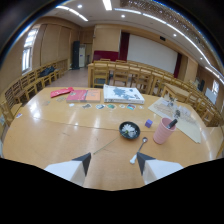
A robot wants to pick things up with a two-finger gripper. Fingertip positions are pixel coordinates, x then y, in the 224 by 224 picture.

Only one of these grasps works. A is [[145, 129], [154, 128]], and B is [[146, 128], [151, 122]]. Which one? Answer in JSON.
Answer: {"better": "B", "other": "misses"}

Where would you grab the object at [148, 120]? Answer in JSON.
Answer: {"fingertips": [[143, 125], [152, 124]]}

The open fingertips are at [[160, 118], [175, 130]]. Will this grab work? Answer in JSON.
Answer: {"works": true}

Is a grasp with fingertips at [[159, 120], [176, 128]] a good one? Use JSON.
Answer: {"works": true}

